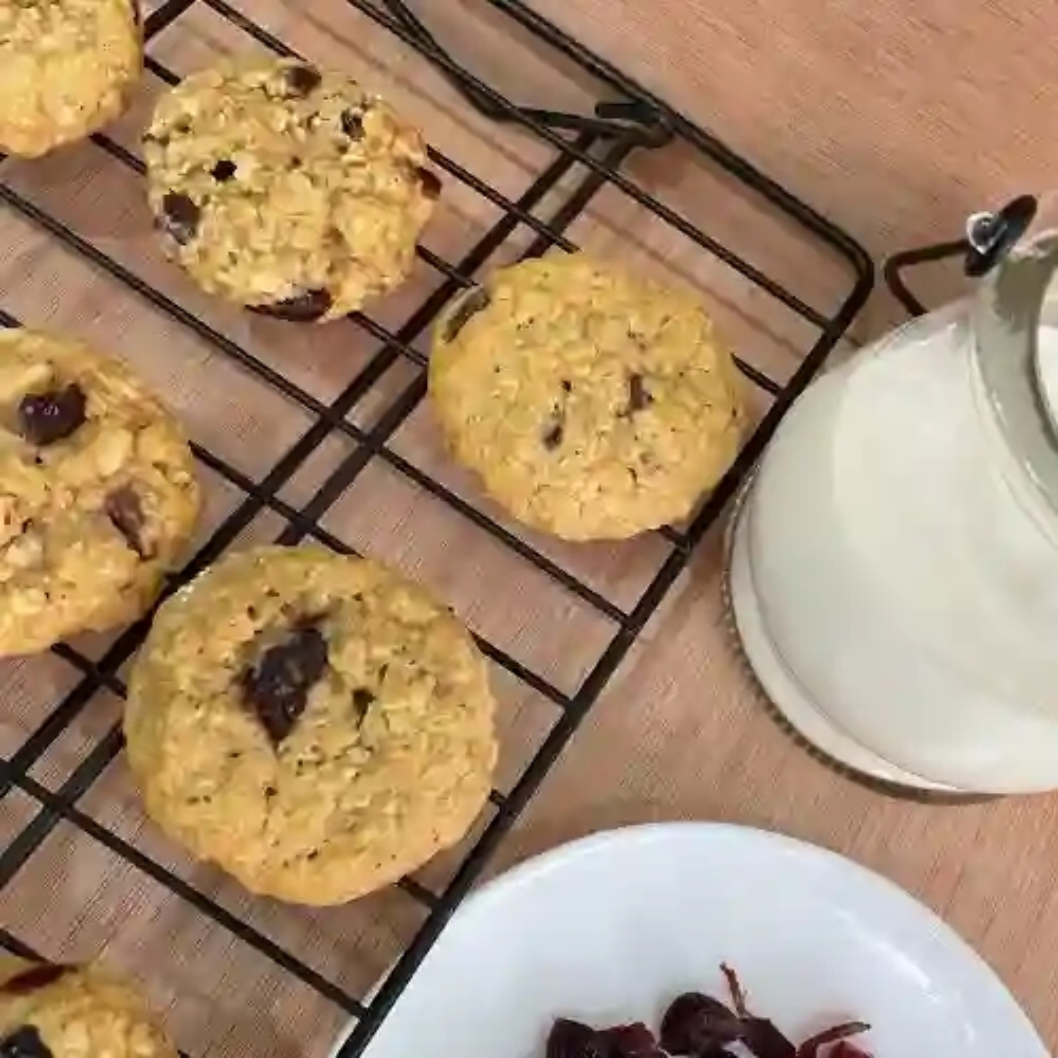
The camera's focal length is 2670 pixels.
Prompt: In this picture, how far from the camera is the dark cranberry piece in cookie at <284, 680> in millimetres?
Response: 448

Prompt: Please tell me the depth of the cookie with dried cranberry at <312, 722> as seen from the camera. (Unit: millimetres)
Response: 447

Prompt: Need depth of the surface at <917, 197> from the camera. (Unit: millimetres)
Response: 527

